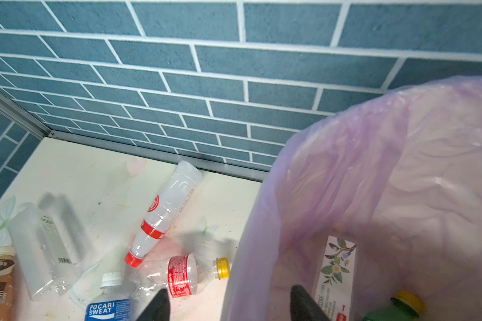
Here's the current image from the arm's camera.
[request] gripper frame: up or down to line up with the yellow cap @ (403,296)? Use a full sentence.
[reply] To aim directly at the yellow cap @ (403,296), the end effector must shift, in its own frame, down.
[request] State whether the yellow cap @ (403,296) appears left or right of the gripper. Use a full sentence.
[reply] From the hand's current position, the yellow cap @ (403,296) is to the right.
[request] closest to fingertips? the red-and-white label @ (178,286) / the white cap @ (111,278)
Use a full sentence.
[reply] Of the red-and-white label @ (178,286) and the white cap @ (111,278), the one closer to the gripper's fingertips is the red-and-white label.
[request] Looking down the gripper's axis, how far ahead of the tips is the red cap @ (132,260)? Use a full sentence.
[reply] Ignoring sideways offset, the red cap @ (132,260) is ahead of the fingertips along the gripper's axis by 8.3 inches.
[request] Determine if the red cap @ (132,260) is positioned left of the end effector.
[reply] yes
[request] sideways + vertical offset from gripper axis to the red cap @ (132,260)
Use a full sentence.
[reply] The sideways and vertical offset from the gripper's axis to the red cap @ (132,260) is 6.9 inches to the left and 8.2 inches down.
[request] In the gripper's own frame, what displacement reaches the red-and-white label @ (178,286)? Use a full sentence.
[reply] The hand-frame displacement from the fingertips to the red-and-white label @ (178,286) is 2.9 inches to the left, 7.7 inches down and 6.0 inches forward.
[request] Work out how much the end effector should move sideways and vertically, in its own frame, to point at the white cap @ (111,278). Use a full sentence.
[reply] To center the white cap @ (111,278) on the tool axis, the gripper moves 8.7 inches to the left and 9.8 inches down.
